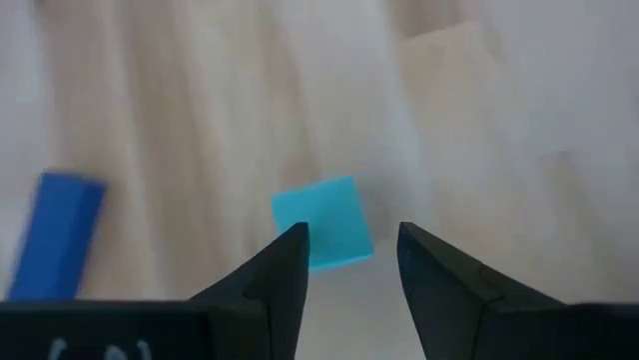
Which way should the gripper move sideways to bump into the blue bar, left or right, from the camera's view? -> left
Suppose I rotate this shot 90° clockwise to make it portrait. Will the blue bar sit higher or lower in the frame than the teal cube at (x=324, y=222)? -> higher
